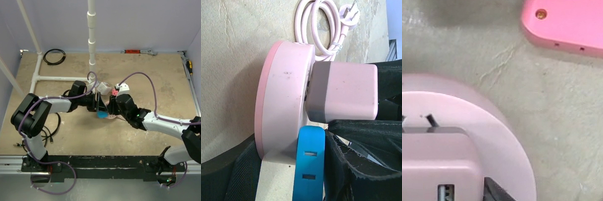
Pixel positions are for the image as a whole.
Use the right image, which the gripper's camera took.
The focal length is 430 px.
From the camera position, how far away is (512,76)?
0.24 metres

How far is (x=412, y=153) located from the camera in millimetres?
125

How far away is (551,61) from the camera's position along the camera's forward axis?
23.8 cm

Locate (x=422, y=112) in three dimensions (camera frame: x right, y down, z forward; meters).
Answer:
(-0.032, 0.005, 0.166)

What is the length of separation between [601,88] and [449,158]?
0.13m

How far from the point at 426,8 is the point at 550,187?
0.12 meters

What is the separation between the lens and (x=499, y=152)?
0.578 ft

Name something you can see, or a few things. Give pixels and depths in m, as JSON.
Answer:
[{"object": "plug", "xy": [415, 197], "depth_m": 0.119}]

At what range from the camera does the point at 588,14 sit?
22.5cm

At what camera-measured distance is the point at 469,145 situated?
138 mm

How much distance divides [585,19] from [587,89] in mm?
36

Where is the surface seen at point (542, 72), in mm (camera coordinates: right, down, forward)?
(20, -15, 237)

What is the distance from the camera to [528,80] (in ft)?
0.78

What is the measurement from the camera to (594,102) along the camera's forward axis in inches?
9.18

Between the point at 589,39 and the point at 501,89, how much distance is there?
0.05 m
